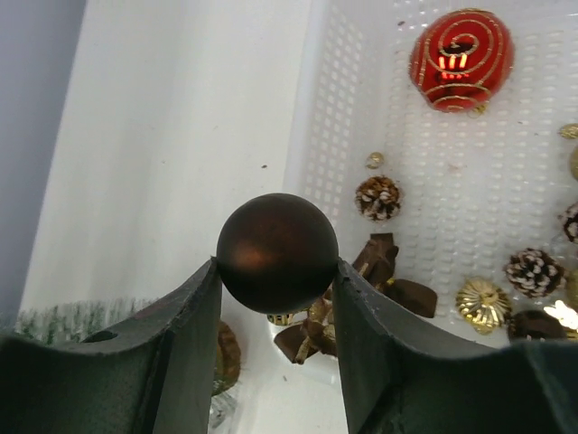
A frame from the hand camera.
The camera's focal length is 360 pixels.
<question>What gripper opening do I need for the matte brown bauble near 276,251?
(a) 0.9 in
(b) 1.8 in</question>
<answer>(b)</answer>
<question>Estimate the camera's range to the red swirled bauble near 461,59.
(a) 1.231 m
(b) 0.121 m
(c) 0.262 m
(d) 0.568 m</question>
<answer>(c)</answer>
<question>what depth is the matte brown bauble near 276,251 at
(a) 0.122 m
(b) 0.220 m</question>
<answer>(a)</answer>
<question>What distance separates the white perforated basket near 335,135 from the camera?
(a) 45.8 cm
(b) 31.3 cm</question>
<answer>(b)</answer>
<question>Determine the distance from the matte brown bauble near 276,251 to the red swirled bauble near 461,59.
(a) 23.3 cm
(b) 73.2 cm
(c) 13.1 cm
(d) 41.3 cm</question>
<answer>(a)</answer>
